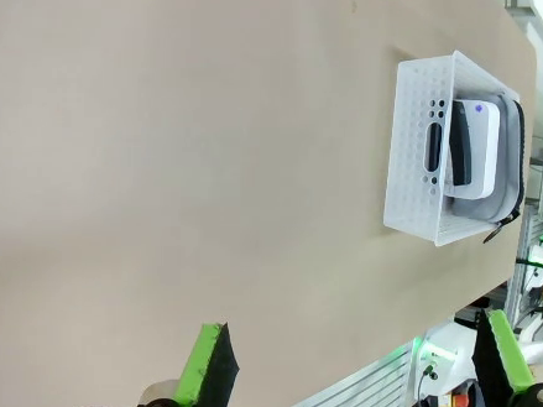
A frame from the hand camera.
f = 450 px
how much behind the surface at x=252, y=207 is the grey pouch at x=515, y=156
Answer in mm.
207 mm.
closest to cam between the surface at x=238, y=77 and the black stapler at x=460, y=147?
The surface at x=238, y=77.
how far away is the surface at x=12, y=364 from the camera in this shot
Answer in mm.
234 mm.
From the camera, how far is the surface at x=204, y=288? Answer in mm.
338 mm.
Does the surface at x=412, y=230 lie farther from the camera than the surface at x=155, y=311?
Yes.
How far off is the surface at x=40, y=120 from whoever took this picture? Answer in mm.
234 mm.
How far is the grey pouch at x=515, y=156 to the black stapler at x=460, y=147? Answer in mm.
93 mm.
